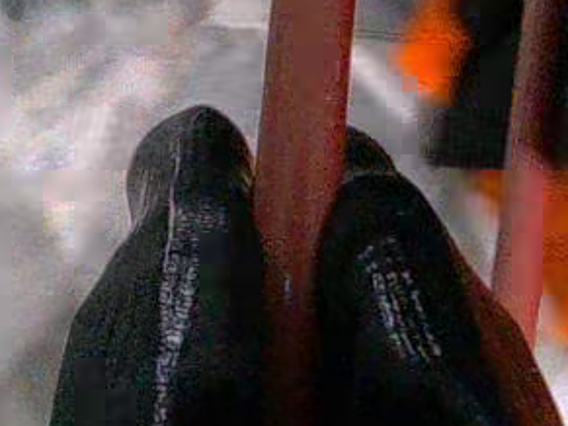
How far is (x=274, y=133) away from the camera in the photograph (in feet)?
0.248

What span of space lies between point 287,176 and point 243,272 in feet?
0.035

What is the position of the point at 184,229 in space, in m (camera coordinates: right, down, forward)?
(-0.009, 0.001, 0.071)

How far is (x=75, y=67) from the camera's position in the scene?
2.721 ft

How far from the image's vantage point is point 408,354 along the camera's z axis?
0.063m

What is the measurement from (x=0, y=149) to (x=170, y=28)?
22.6 cm

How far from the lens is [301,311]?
7.3 cm

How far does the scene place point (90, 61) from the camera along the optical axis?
834 millimetres

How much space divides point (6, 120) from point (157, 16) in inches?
7.89

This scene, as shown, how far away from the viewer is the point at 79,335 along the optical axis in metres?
0.066

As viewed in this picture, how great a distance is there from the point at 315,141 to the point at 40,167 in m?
0.758

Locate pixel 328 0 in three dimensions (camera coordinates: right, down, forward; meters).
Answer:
(0.004, -0.021, 0.080)

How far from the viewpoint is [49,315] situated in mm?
740

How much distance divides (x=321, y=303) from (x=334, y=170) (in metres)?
0.012

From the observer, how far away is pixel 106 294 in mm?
69

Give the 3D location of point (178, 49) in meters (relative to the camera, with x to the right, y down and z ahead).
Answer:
(-0.115, -0.177, 0.846)

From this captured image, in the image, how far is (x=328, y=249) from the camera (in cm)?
7.2
